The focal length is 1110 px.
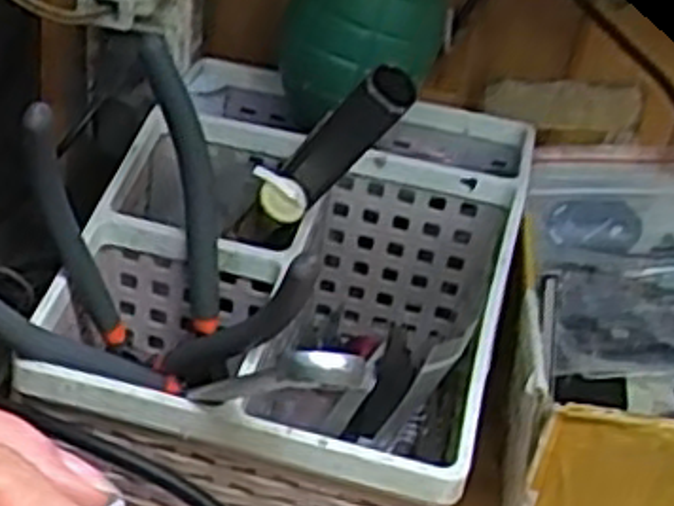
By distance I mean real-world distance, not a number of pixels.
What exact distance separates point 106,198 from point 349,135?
10.0 cm

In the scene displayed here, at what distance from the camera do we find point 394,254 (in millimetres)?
445

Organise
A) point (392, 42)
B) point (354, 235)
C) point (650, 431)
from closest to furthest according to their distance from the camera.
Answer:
point (650, 431)
point (392, 42)
point (354, 235)

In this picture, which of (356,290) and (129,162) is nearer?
(129,162)

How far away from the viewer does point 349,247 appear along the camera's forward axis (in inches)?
17.64

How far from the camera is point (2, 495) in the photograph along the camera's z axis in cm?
15.0

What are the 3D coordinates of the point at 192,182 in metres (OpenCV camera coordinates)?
(-0.048, -0.023, 0.368)

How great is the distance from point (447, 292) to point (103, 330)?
14.2 centimetres

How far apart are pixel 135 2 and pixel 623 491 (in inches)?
9.90

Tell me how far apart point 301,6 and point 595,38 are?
11.9 cm

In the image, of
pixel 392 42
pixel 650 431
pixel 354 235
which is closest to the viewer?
pixel 650 431

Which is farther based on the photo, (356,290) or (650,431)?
(356,290)

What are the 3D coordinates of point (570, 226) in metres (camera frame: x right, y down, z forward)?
(0.097, -0.011, 0.469)

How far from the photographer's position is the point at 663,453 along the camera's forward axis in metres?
0.333

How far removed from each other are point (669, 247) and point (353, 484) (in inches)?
7.88

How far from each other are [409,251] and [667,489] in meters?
0.143

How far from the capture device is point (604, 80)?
458 mm

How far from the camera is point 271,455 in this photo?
0.337 m

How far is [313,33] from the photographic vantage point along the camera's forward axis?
1.359 ft

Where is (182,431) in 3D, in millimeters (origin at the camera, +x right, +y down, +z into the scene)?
(-48, 55, 341)

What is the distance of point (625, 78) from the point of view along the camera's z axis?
0.454 meters

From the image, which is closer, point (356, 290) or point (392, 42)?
point (392, 42)

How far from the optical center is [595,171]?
1.493 feet
